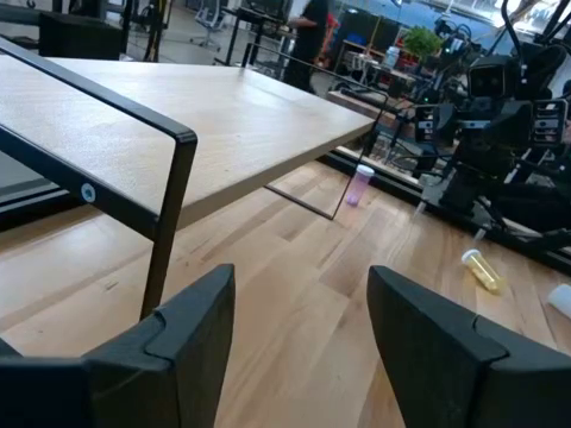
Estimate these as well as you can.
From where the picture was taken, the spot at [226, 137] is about 24.2 cm away.
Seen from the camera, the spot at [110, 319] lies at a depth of 27.6 cm.
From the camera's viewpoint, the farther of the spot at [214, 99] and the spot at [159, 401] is the spot at [214, 99].
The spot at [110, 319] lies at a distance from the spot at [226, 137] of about 15.9 cm.
